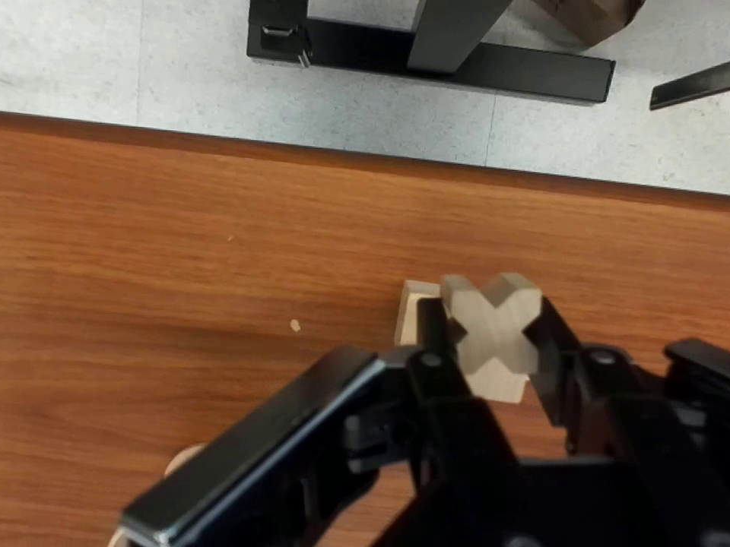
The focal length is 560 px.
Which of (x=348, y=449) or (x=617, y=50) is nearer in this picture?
(x=348, y=449)

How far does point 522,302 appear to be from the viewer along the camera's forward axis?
161 millimetres

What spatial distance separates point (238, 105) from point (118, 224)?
2.520 feet

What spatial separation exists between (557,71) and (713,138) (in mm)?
309

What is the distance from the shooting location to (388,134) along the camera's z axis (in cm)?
96.0

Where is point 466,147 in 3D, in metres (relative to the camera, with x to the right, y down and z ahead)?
(0.176, -0.220, 0.958)

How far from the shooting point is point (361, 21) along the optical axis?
0.93 m

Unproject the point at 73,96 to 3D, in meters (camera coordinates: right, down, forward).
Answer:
(-0.490, -0.300, 0.972)

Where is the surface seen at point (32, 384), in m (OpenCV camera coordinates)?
(-0.151, 0.051, 0.264)

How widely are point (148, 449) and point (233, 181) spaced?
13.1 centimetres

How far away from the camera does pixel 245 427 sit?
4.07 inches

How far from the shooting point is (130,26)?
3.097 ft

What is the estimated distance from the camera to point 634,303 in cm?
24.9

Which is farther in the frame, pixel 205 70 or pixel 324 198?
pixel 205 70

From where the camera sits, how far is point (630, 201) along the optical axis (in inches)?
9.63

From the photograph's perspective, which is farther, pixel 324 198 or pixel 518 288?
pixel 324 198

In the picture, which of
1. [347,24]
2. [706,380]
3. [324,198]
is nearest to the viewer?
[706,380]

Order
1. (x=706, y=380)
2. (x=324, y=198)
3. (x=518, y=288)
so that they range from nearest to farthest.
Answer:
1. (x=706, y=380)
2. (x=518, y=288)
3. (x=324, y=198)

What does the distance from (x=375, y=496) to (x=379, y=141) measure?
30.52 inches

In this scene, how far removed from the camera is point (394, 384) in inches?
4.94

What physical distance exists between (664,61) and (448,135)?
39.2 centimetres

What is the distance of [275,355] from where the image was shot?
257 millimetres

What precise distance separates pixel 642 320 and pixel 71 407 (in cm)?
26.6
